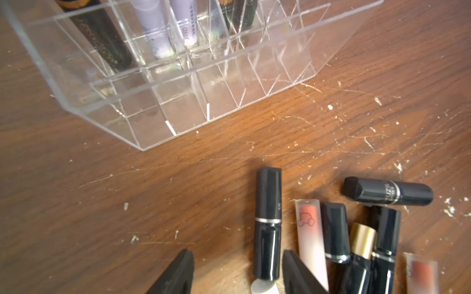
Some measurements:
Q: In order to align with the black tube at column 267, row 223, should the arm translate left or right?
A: Right.
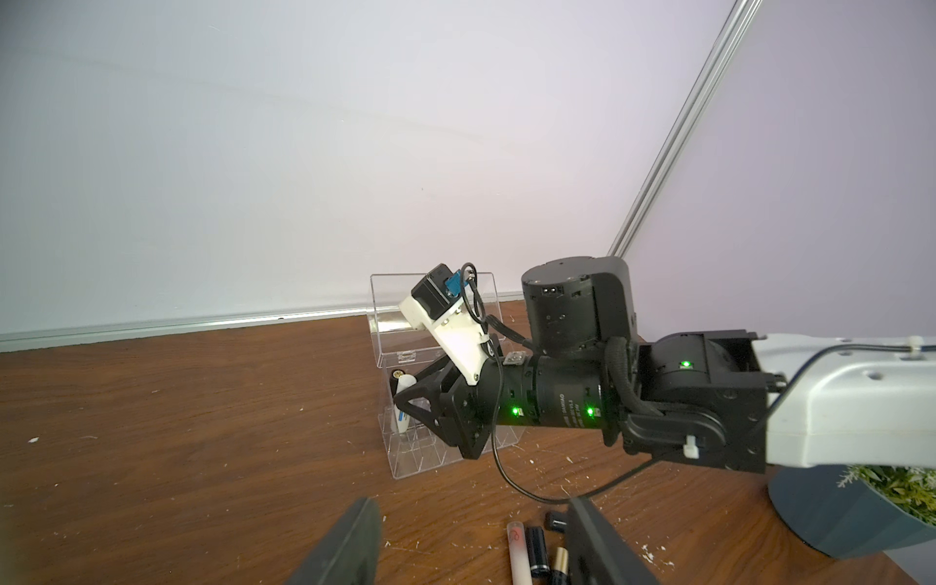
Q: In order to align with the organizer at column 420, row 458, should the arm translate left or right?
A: Left.
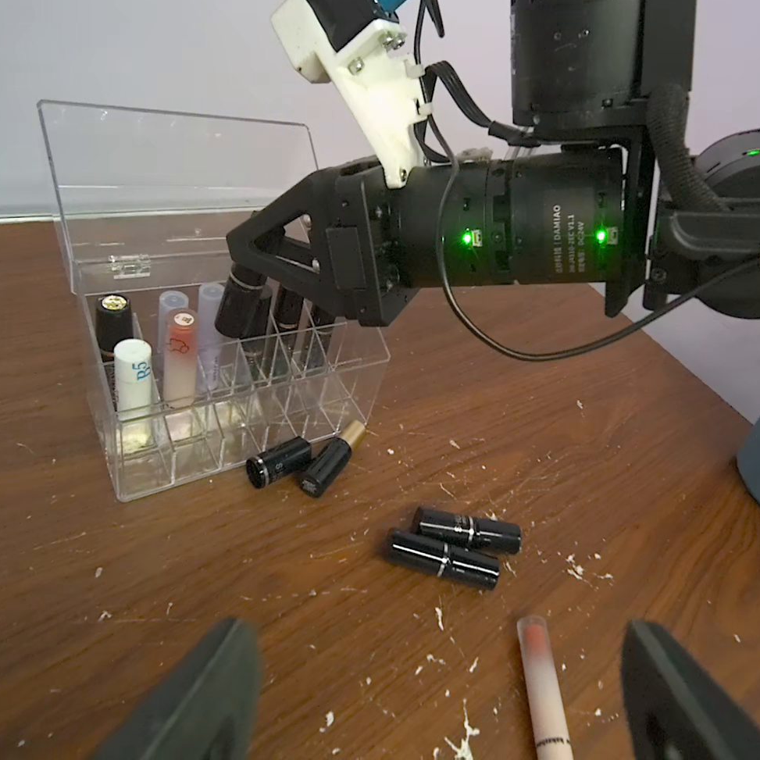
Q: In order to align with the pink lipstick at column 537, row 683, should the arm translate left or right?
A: Right.
